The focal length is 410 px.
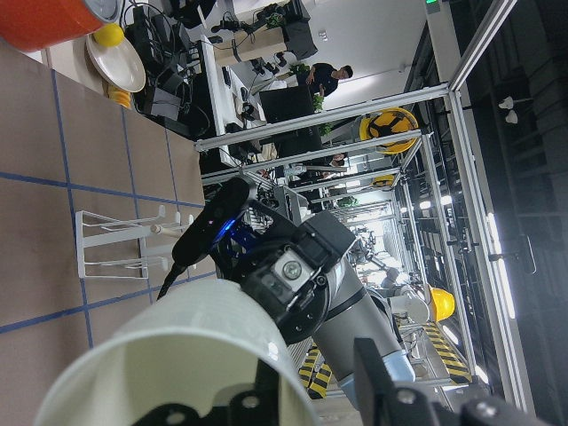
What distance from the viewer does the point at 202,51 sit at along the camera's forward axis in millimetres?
2019

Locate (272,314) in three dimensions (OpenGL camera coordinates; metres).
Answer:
(-0.009, -0.064, -0.263)

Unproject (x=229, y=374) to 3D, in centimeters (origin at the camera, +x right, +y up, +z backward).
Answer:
(-2.4, -6.9, -17.6)

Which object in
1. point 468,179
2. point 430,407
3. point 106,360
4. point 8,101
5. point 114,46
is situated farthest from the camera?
point 468,179

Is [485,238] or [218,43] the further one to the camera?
[218,43]

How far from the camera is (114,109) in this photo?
39.72 inches

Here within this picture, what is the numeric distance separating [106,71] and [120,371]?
3.513 ft

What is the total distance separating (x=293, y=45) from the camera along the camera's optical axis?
216.3cm

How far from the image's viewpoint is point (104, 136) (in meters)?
0.948

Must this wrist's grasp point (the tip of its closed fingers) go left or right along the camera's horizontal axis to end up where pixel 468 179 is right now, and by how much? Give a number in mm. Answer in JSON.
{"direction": "right", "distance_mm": 578}

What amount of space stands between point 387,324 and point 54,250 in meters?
0.608

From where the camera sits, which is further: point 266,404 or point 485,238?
point 485,238

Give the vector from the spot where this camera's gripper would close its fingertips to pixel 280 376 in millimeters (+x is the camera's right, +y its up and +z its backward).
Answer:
(-15, 6, 30)

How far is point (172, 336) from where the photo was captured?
17.3 centimetres

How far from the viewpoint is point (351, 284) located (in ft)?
1.286

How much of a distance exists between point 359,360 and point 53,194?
30.18 inches

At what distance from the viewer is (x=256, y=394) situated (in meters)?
0.113

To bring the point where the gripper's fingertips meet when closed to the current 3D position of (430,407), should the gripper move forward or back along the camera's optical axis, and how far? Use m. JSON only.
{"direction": "back", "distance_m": 0.051}

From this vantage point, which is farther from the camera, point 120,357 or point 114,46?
point 114,46

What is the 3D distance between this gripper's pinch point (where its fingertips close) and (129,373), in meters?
0.076

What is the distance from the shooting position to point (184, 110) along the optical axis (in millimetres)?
1413

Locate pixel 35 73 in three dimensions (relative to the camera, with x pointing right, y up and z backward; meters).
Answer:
(-0.468, 0.263, -0.764)

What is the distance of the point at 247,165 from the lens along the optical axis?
7.229ft

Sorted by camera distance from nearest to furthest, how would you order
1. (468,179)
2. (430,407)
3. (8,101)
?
(430,407) < (8,101) < (468,179)

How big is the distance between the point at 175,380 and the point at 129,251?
850mm

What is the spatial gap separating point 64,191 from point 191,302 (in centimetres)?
73.4

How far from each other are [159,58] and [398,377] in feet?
3.783
